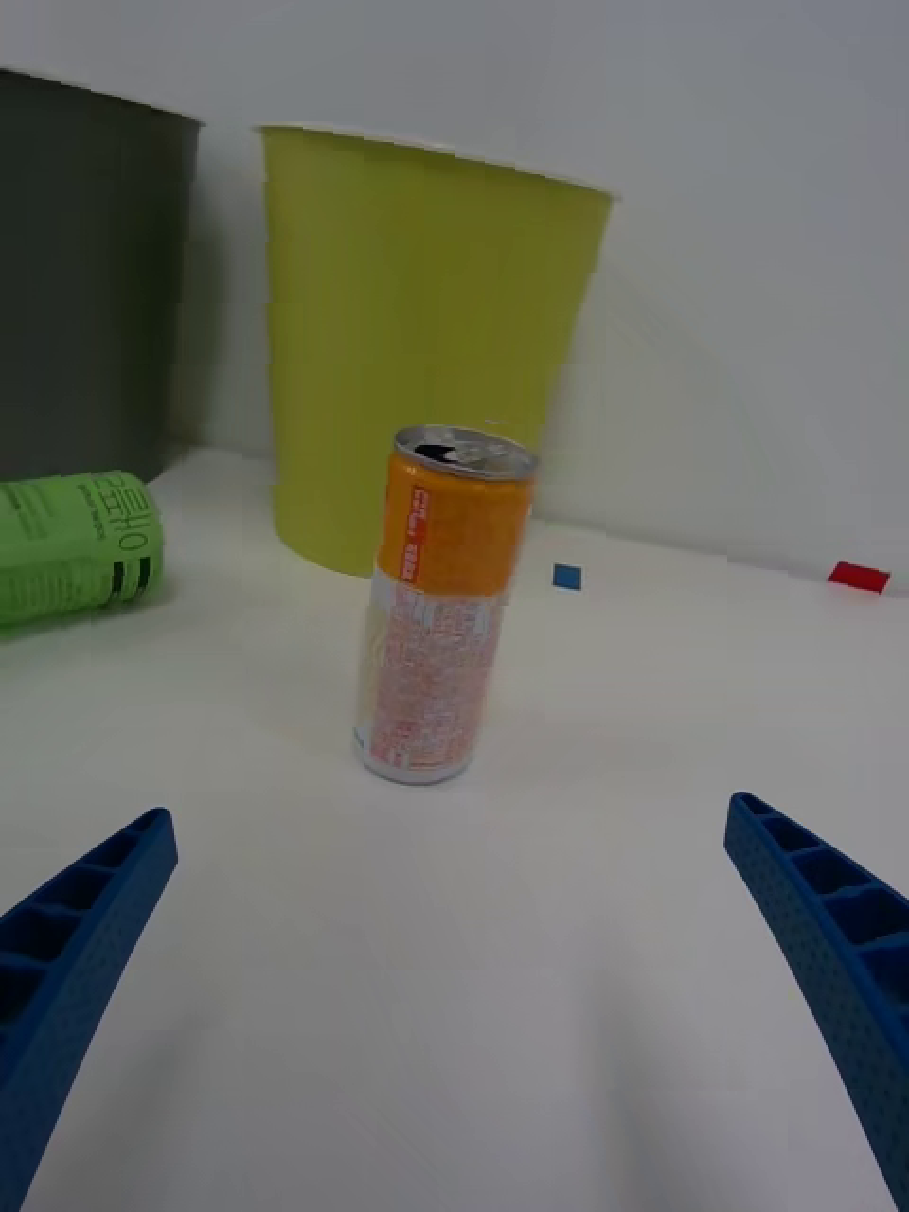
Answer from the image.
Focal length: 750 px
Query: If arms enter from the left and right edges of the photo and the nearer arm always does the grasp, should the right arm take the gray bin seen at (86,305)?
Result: no
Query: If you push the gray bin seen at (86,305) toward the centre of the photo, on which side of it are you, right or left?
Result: left
